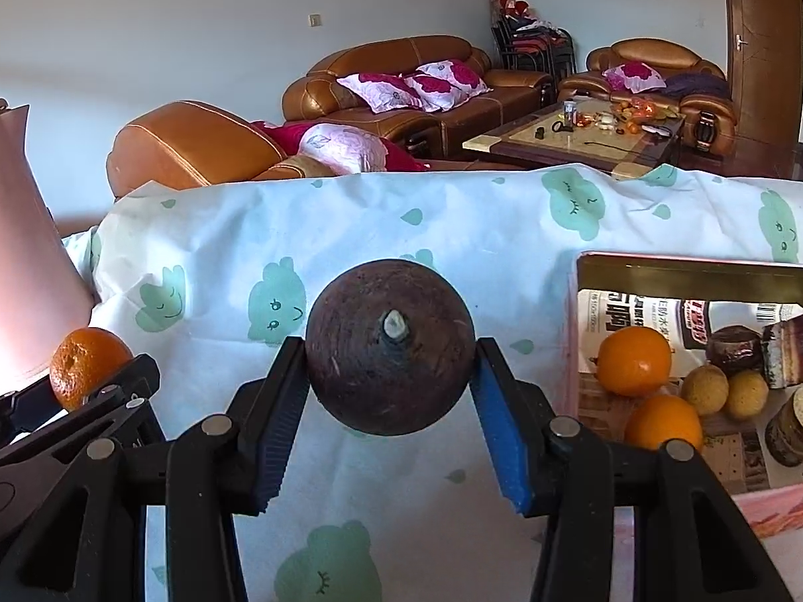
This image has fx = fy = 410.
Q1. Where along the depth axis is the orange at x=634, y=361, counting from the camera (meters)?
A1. 0.159

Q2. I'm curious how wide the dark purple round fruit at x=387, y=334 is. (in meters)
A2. 0.046

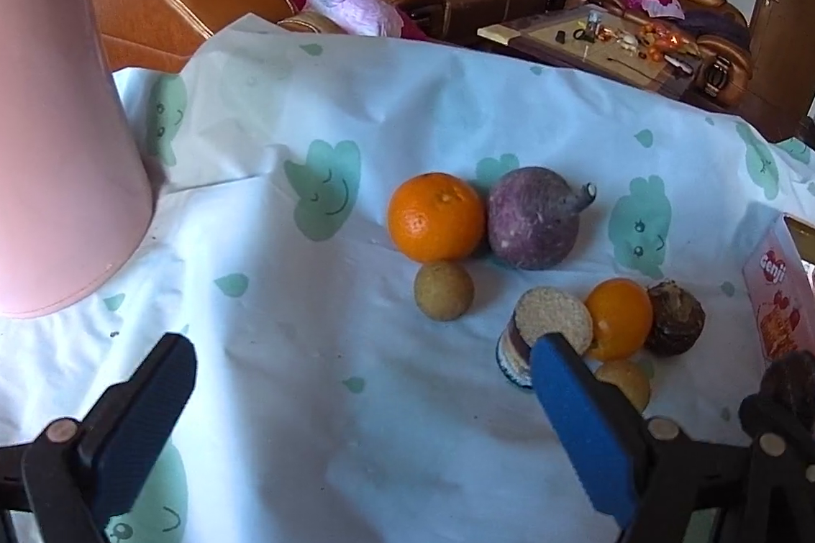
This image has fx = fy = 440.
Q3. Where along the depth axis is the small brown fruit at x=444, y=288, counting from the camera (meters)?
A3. 0.178

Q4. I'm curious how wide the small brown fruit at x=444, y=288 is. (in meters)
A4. 0.025

